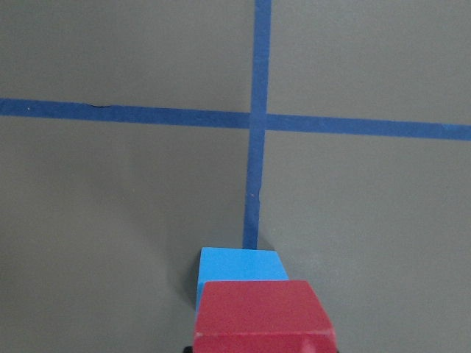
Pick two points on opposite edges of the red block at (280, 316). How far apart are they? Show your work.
Actual size ~ 4.8 cm
Edges: (197, 316), (327, 316)
Size in the image = 327 - 197 = 130 px
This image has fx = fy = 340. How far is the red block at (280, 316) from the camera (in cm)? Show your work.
Depth = focal length * actual size / size in the image = 340 * 4.8 / 130 = 12.6 cm
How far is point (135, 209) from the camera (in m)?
0.216
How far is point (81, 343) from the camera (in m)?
0.229
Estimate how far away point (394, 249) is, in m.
0.233
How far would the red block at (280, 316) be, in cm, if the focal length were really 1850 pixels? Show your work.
Depth = focal length * actual size / size in the image = 1850 * 4.8 / 130 = 68.3 cm
